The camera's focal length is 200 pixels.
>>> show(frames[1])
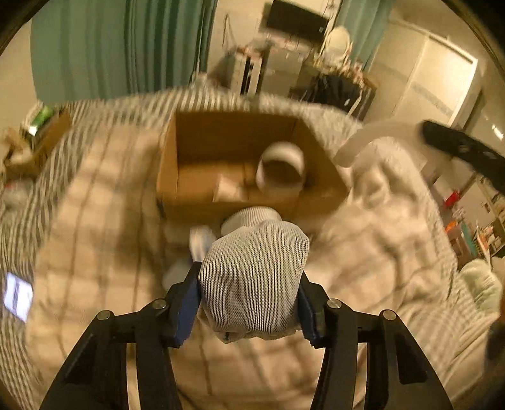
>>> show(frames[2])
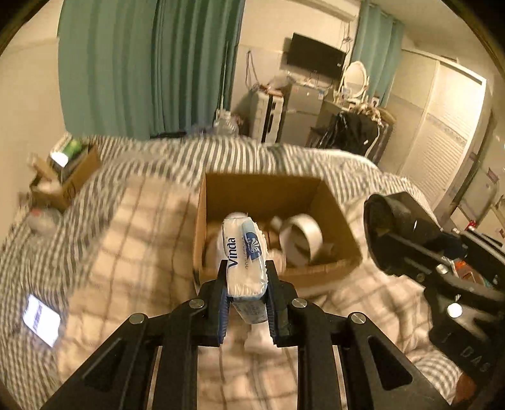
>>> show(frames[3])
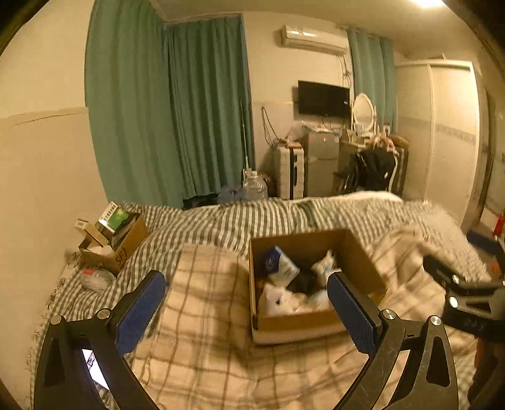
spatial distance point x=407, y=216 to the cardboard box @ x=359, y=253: 39.0 cm
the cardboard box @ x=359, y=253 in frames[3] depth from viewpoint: 33.7 cm
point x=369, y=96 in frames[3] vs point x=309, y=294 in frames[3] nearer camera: Point x=309, y=294 in frames[3]
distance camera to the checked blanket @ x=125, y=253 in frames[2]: 24.3 cm
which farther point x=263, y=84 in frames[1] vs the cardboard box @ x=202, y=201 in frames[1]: Point x=263, y=84 in frames[1]
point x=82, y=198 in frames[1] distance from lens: 19.1 cm
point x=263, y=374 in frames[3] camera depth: 22.8 cm
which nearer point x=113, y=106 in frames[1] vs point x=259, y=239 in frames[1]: Point x=259, y=239 in frames[1]
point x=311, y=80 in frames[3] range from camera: 202.2 cm
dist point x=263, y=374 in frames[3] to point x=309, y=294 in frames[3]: 18.1 cm
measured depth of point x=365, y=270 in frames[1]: 20.6 cm
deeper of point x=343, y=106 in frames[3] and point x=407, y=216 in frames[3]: Point x=343, y=106 in frames[3]
